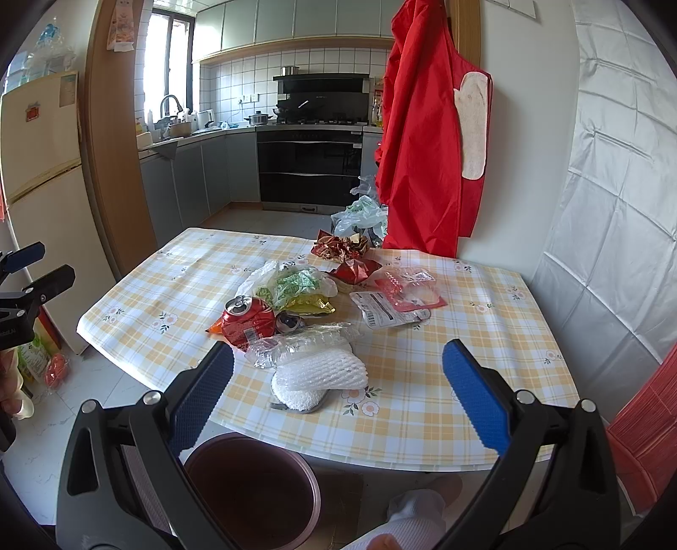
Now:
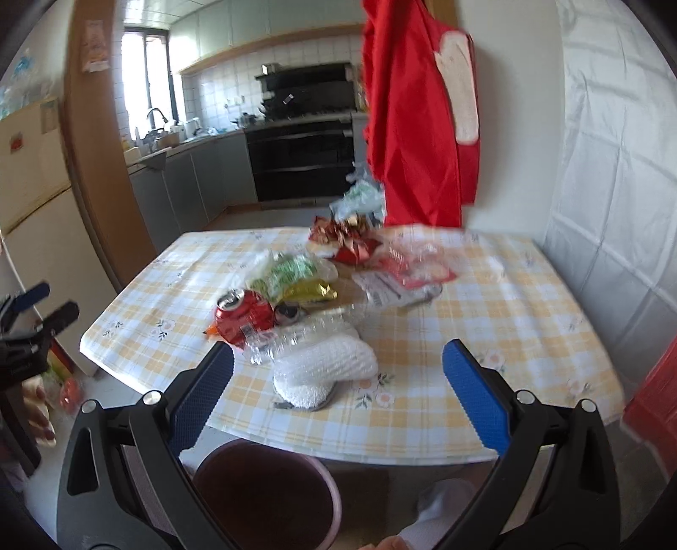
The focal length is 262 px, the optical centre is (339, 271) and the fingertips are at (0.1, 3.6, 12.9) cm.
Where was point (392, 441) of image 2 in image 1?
[373, 446]
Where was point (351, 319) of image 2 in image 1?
[347, 335]
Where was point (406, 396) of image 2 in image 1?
[389, 408]
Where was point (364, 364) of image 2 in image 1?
[356, 377]
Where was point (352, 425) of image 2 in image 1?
[339, 429]
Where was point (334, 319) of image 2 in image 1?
[332, 334]
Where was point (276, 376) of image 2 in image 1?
[277, 380]
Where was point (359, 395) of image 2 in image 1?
[347, 403]
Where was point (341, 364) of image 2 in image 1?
[336, 375]
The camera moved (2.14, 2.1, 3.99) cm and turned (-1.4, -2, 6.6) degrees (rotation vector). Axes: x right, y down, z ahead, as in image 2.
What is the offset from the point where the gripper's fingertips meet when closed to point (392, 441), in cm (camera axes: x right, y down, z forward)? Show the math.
In image 1: (373, 446)
Lens distortion: too large to triangulate
Estimated depth ≈ 27.2 cm
Right of the camera ≈ 6.7 cm
Down from the camera ≈ 21.4 cm
Offset = (right, down, depth) − fingertips = (6.7, 21.4, 27.2) − (0.1, 3.6, 12.9) = (6.6, 17.8, 14.3) cm
Between the fingers? no
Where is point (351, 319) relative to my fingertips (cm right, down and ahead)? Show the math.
In image 1: (347, 335)
Lens distortion: small
With the camera's turn undone = (347, 335) rotated by (1.4, 2, -6.6) degrees = (363, 327)
Shift in x = 363 − 351 = 12 px
Pixels from centre = 363 − 339 = 24 px
Depth = (focal length × move right − pixels from centre × move ahead) ÷ shift = (262 × 2.14 − 24 × 3.99) ÷ 12 = (560.68 − 95.76) ÷ 12 = 464.92 ÷ 12 = 38.7 cm
Right of the camera = (x − centre x) × depth ÷ focal length = (351 − 339) × 38.7 ÷ 262 = 1.8 cm
Down from the camera = (y − centre y) × depth ÷ focal length = (319 − 271) × 38.7 ÷ 262 = 7.1 cm
Offset = (right, down, depth) − fingertips = (1.8, 7.1, 38.7) − (0.1, 3.6, 12.9) = (1.7, 3.5, 25.8) cm
Between the fingers? no
